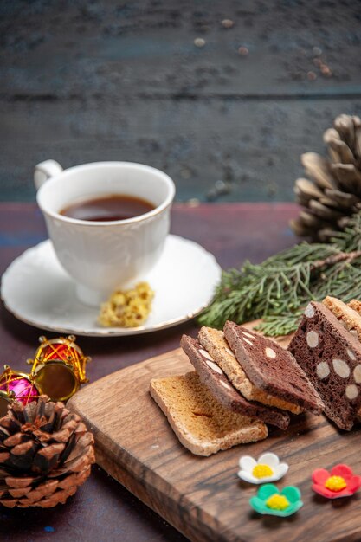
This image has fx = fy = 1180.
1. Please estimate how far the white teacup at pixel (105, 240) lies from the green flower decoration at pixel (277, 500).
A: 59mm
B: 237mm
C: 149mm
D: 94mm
B
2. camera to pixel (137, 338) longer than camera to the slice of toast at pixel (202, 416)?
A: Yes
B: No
A
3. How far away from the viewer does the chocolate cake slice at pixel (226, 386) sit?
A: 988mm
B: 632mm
B
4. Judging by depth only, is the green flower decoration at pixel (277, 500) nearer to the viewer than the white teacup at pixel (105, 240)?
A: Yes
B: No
A
